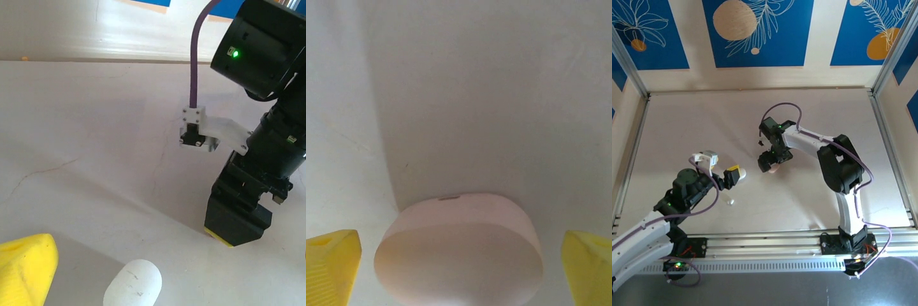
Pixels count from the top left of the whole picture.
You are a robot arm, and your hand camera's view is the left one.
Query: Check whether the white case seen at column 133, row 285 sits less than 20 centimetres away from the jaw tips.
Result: yes
